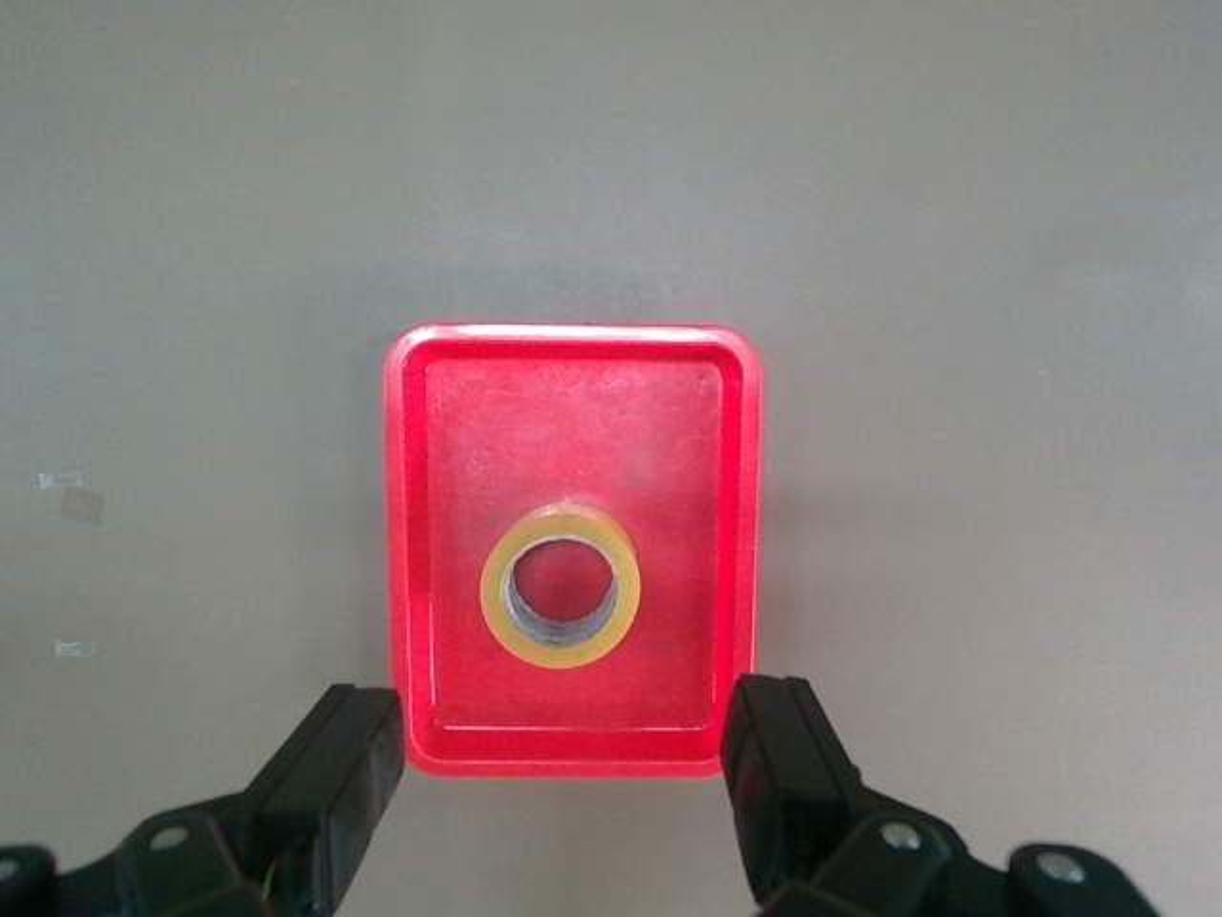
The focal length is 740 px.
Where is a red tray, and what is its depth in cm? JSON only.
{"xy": [625, 428], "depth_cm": 54.8}
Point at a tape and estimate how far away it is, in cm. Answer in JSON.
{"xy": [541, 640], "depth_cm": 52.0}
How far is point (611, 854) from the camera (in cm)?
58.8
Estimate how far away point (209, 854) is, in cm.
11.0
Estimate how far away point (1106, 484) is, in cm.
55.5
